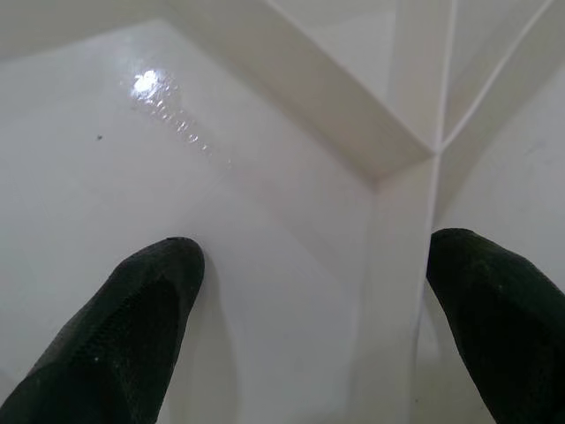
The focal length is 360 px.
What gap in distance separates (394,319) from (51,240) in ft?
0.31

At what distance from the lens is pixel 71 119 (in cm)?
10.5

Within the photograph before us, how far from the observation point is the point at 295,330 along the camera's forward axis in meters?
0.10

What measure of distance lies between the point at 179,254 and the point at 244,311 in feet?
0.09

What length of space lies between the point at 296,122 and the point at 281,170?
16mm

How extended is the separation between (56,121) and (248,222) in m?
0.06

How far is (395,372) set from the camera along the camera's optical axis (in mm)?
88

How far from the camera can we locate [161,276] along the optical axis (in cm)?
7.7

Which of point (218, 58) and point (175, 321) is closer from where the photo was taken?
point (175, 321)

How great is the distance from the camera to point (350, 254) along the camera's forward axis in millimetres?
108

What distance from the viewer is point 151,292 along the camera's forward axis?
0.07 metres

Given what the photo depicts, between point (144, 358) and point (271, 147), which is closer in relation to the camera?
point (144, 358)

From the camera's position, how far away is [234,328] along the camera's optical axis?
102mm

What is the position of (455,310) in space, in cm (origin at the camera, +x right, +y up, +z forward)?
(4.0, -2.4, 8.2)

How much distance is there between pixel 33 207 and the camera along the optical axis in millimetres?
100

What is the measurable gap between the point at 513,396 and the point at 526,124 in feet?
0.30

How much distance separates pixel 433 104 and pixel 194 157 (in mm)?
72

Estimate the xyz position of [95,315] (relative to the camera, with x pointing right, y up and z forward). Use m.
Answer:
(-0.033, -0.019, 0.064)

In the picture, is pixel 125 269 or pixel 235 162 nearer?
pixel 125 269

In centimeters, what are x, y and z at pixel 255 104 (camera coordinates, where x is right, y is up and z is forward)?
(-0.9, 3.2, 11.3)

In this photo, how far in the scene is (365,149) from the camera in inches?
4.20
